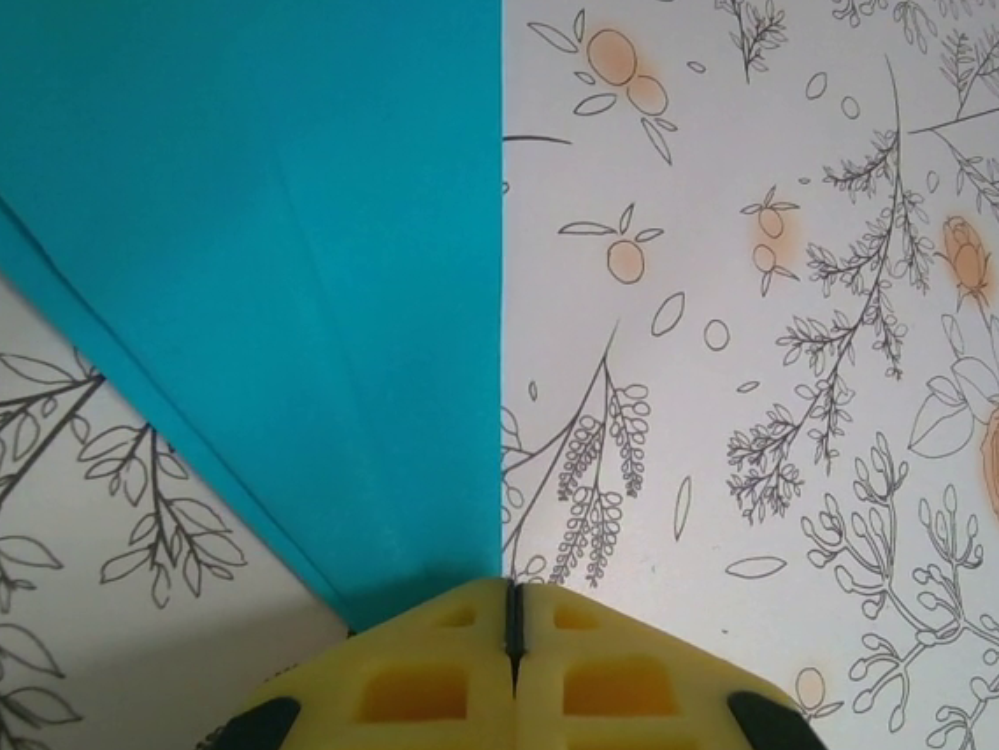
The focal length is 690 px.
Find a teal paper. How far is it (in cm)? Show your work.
Location: (230, 165)
Edge pixels: (21, 288), (497, 288)
Span in the image = 497 - 21 = 476 px
True span: about 6.3 cm
Depth = focal length * true span / span in the image = 690 * 6.3 / 476 = 9.1 cm
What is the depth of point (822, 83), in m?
0.161
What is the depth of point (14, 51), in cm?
8.4
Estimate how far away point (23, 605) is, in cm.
7.5
